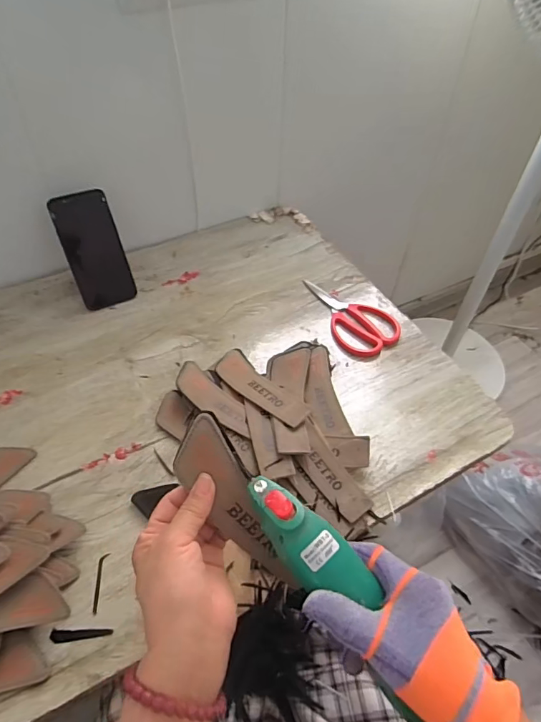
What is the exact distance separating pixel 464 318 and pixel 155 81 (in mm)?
928

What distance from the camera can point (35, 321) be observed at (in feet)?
2.346

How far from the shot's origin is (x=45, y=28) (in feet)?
1.906

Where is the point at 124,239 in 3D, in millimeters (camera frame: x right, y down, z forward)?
(-259, -216, 814)

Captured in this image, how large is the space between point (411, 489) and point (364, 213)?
886 mm

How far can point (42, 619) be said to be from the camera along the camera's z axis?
426 mm

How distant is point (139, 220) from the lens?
31.87 inches

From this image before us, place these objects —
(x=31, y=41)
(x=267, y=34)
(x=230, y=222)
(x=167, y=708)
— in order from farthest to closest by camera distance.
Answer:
(x=230, y=222) > (x=267, y=34) > (x=31, y=41) > (x=167, y=708)

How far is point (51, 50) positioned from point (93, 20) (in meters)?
0.067

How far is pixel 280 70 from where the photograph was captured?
2.473ft

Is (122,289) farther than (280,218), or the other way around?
(280,218)

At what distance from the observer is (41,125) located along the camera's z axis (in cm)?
65.1

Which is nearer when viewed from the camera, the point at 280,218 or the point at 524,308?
the point at 280,218

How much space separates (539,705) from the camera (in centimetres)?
86.3

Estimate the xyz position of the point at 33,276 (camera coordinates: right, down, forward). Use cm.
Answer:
(-42.1, -15.0, 81.6)

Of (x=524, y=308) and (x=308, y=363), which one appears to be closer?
(x=308, y=363)

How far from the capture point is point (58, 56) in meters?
0.606

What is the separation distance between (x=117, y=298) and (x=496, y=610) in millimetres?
967

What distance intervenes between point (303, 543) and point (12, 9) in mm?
683

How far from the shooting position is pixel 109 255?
71.8 centimetres

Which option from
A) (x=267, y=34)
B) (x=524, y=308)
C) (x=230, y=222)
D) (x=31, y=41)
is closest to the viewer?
(x=31, y=41)

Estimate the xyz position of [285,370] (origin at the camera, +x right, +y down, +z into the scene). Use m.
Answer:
(0.020, 0.012, 0.627)

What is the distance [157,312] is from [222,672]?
534 millimetres
